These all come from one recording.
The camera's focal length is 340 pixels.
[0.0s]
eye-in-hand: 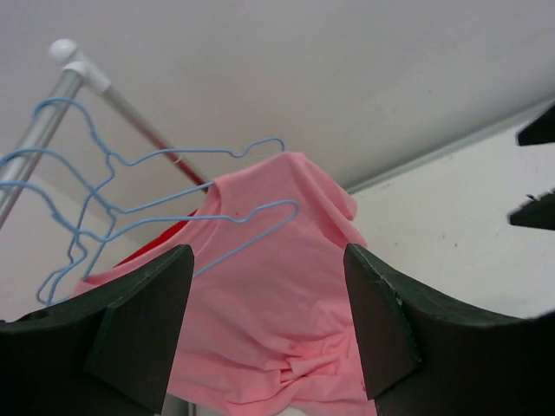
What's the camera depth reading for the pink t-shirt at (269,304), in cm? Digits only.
53.6
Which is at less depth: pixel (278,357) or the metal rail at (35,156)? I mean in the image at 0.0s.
metal rail at (35,156)
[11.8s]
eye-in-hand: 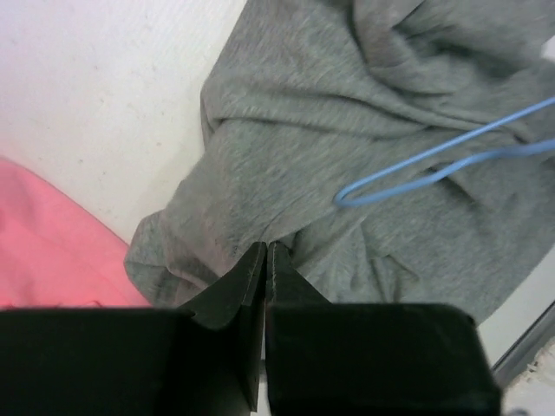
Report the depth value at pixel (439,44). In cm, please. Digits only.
17.1
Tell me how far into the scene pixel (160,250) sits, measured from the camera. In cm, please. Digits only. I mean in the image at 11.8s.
21.1
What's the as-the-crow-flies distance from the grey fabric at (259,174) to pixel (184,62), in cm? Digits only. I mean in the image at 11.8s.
10.4
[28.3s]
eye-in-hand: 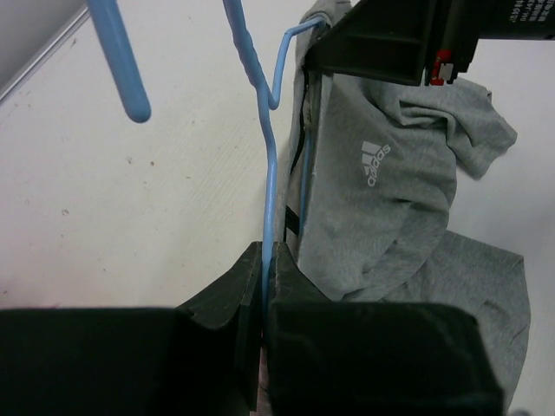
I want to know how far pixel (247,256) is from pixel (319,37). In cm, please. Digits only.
16.6
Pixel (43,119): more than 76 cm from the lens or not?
No
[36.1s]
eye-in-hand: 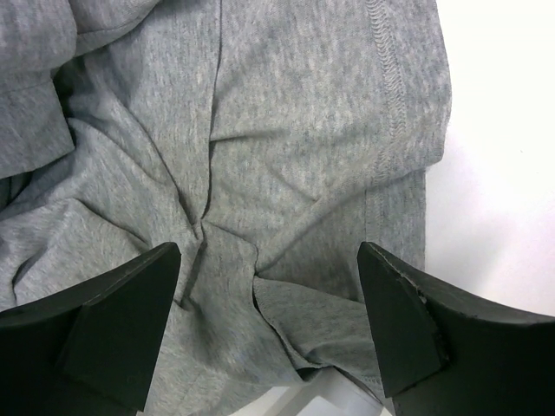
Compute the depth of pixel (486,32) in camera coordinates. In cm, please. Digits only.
12.4
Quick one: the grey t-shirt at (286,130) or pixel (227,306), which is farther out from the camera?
pixel (227,306)
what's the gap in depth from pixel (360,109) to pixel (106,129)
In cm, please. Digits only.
5.1
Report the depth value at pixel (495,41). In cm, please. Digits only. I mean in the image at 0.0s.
63.2
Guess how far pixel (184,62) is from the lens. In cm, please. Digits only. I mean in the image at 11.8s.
22.2
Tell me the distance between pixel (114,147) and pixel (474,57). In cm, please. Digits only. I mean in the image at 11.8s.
22.9
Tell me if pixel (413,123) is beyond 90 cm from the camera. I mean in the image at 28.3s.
No
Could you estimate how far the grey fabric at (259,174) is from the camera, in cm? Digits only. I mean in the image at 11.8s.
18.0
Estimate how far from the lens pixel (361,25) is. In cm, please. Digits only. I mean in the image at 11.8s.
16.4
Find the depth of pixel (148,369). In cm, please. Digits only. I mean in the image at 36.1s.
11.7
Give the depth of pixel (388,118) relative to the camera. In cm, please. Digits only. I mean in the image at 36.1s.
13.2
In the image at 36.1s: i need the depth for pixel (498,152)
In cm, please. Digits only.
13.5
